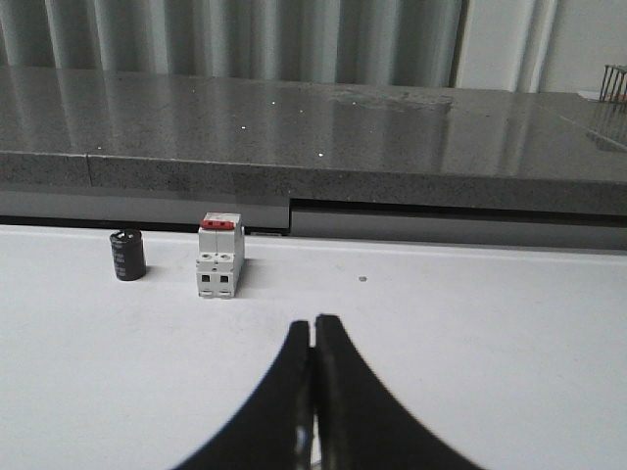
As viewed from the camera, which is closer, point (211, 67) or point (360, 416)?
point (360, 416)

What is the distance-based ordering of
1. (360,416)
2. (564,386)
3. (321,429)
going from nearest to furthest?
(360,416), (321,429), (564,386)

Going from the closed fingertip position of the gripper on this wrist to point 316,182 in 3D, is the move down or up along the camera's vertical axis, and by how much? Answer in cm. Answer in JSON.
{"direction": "up", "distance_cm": 7.9}

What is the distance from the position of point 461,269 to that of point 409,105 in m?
0.460

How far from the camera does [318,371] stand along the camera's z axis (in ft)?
0.291

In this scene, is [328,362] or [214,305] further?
[214,305]

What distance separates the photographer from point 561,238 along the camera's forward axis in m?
0.598

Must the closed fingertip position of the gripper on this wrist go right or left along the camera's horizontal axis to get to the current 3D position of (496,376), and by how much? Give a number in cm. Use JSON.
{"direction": "right", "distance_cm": 14.8}

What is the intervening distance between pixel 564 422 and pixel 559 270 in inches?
9.51

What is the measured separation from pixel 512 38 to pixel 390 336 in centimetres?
91.0

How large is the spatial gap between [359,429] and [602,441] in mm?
357

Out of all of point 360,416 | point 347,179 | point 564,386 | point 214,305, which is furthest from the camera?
point 347,179

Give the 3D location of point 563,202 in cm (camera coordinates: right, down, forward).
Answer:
(28.7, -2.4, 55.2)

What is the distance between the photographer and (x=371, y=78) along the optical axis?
1125 mm

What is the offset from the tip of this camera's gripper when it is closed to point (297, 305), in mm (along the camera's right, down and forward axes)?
(-16, 47, 353)

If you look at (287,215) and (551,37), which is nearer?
(287,215)

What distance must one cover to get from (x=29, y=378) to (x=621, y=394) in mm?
458

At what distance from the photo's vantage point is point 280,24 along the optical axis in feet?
3.527

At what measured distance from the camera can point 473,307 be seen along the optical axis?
0.479 m

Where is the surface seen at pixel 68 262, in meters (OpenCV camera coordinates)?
(-0.259, 0.042, 0.521)

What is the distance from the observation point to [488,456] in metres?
0.324

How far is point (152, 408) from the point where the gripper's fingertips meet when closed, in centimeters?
27.7

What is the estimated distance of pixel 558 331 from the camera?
1.484 feet

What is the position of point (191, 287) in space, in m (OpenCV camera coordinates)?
(-0.120, 0.065, 0.488)

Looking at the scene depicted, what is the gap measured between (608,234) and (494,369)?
0.307 m

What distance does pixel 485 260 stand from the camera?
0.565 metres

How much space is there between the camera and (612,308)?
1.609ft
